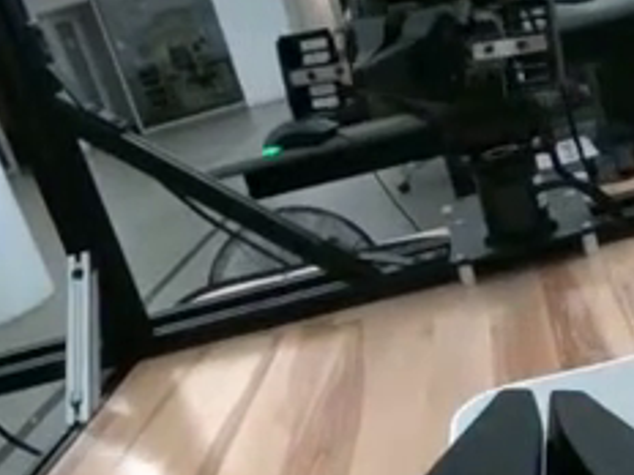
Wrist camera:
### please estimate depth for the spot at pixel (315,348)
Measure in centimetres. Roughly is fine.
72

### Tell me how far into the scene the spot at pixel (449,432) sits, measured from the camera. Measure in centimetres. Roughly is fine.
51

### Could you estimate how far the spot at pixel (195,77) is from the camera? Measure in centimetres. Roughly is fine.
497

### Less than 130 cm from the camera: is that where the spot at pixel (455,389) is? Write 1 for yes and 0 for no.
1

### Let me know the depth of the spot at pixel (501,178). Measure in centimetres. Roughly is fine.
73

### The spot at pixel (455,389) to the spot at pixel (501,178), how far? Measure in centimetres. Roughly is fine.
23

### How far does the camera sit from the spot at pixel (304,451)? Measure in centimetres. Roughly is fine.
55

